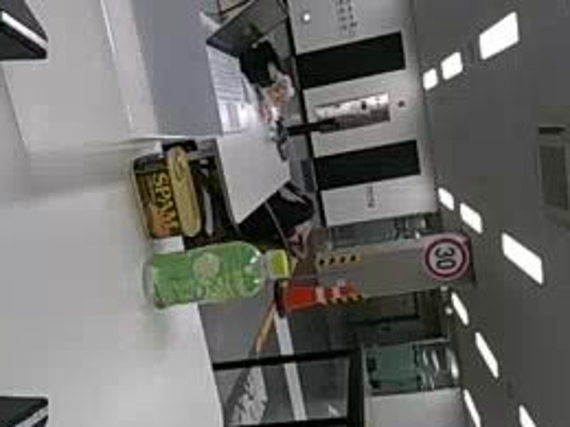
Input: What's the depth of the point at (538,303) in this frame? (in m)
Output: 5.24 m.
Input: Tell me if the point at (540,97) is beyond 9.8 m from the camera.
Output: Nope.
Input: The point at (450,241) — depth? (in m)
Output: 4.97 m.
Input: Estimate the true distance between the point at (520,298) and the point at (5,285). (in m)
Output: 6.36 m.
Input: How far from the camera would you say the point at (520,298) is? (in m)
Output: 5.81 m.
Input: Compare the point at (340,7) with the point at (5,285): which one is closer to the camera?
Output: The point at (5,285).
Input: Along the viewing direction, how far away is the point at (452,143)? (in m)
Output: 8.36 m.
